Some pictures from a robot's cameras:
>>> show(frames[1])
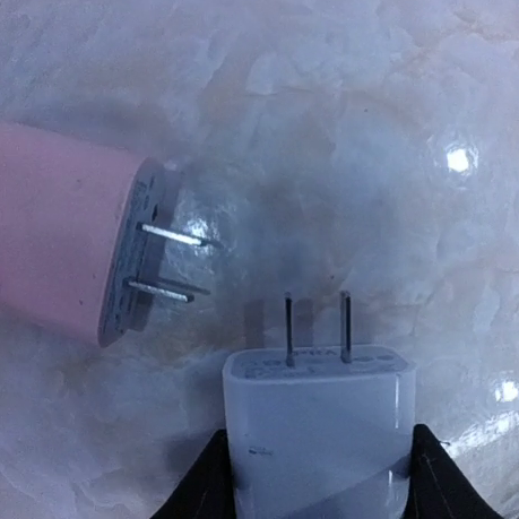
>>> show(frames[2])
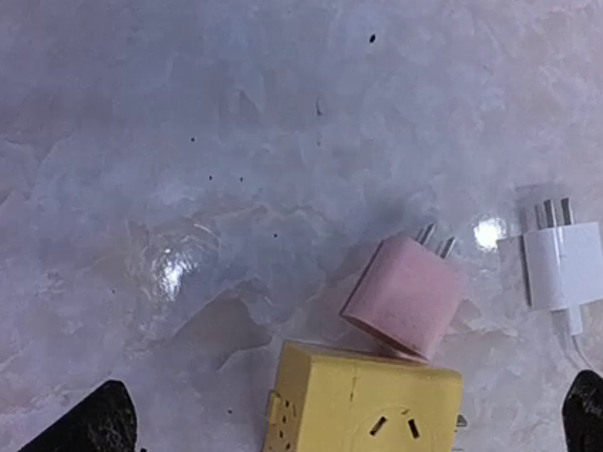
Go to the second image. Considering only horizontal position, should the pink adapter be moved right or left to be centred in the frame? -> left
